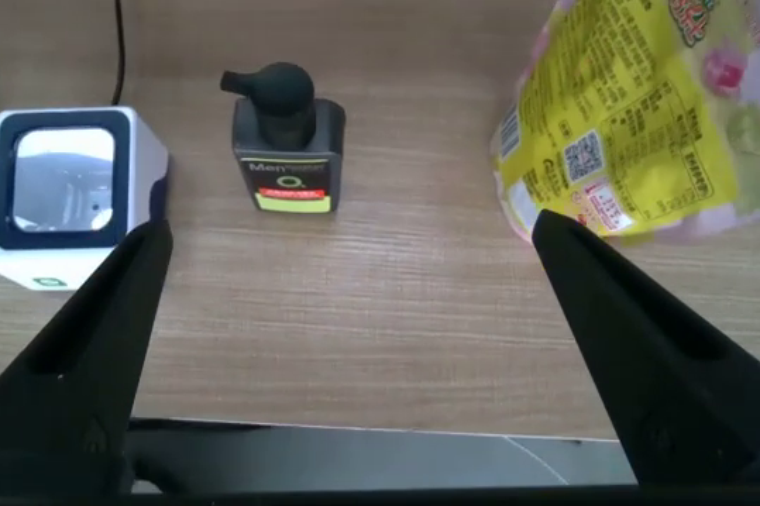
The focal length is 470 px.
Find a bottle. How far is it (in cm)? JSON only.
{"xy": [289, 124], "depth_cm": 23.0}
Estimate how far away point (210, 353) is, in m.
0.33
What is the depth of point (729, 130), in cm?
18.6
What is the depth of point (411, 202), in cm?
35.2
